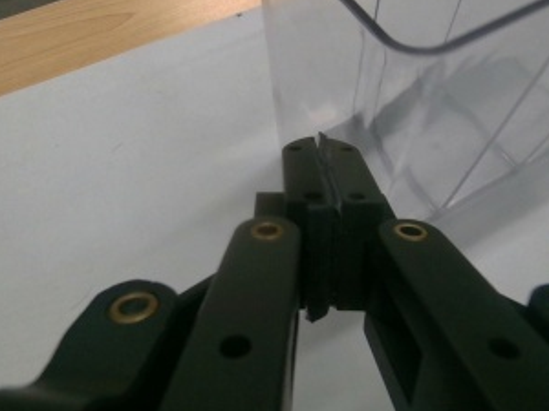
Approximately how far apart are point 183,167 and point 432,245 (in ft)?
0.405

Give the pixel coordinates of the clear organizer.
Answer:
(451, 92)

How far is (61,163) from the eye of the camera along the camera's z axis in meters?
0.180

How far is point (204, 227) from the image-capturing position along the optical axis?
0.524 feet

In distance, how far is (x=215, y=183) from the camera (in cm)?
17.0

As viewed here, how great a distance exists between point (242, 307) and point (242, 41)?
0.592 feet

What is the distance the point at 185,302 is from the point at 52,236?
118 mm

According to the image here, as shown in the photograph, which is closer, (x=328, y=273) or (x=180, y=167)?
(x=328, y=273)

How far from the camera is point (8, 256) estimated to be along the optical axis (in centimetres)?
15.9

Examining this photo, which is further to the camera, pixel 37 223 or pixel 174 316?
pixel 37 223

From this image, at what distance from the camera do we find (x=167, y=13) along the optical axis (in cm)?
25.6

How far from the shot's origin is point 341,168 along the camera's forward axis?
102mm

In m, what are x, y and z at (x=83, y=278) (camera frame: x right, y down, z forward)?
(-0.073, 0.028, 0.153)

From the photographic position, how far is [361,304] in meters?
0.091

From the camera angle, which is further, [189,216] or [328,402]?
[189,216]

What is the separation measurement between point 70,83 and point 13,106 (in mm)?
29

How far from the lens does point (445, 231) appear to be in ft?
0.498

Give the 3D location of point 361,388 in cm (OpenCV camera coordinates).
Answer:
(2.9, 6.0, 12.8)
